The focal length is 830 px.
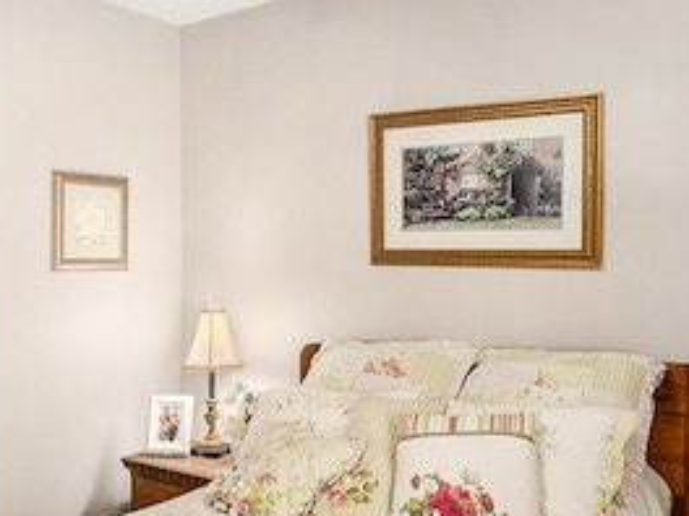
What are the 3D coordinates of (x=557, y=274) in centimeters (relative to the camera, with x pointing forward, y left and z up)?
(300, -75, -6)

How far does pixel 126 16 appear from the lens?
149 inches

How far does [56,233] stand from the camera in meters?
3.44

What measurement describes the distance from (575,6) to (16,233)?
2.28 metres

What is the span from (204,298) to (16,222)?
995 millimetres

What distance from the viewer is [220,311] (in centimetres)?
365

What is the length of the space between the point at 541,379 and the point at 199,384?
1.87 metres

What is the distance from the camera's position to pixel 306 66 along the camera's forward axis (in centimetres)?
363

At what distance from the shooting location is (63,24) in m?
3.49

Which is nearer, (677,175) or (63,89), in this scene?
(677,175)

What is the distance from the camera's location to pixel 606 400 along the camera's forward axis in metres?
2.57

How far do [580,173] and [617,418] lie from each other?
3.13 ft

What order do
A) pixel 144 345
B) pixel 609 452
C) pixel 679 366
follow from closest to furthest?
1. pixel 609 452
2. pixel 679 366
3. pixel 144 345

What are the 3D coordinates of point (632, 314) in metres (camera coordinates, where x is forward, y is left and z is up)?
(2.86, -0.96, -0.19)

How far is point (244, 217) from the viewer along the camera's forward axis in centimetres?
382

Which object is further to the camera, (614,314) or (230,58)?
(230,58)

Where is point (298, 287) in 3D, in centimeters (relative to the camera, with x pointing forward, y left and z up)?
(365, 21, -13)

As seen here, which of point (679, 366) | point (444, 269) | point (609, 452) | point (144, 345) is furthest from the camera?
point (144, 345)

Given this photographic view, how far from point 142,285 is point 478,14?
1.91 metres

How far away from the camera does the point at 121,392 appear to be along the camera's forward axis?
12.2 feet

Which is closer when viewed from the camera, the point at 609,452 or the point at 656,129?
the point at 609,452

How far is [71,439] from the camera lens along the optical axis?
3.49 meters

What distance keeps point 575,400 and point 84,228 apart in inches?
84.8
